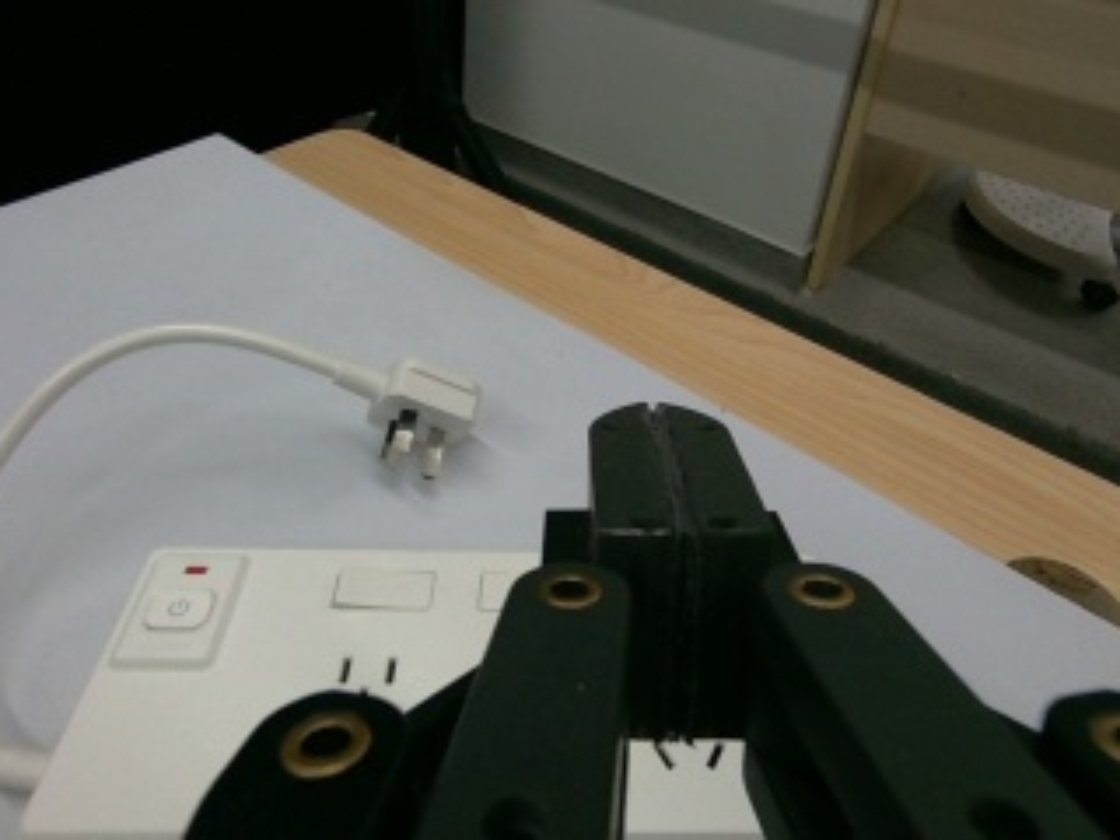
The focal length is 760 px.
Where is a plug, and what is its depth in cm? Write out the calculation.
Location: (425, 407)
Edge pixels: (401, 458), (444, 373)
Size in pixels = sqrt((444 - 401)^2 + (458 - 373)^2) = 95 px
Real size ≈ 3.5 cm
Distance = focal length * real size / size in pixels = 760 * 3.5 / 95 = 28.0 cm
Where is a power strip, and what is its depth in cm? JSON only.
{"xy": [257, 628], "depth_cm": 22.1}
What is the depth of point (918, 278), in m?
1.572
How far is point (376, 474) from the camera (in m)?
0.300
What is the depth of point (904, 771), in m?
0.050
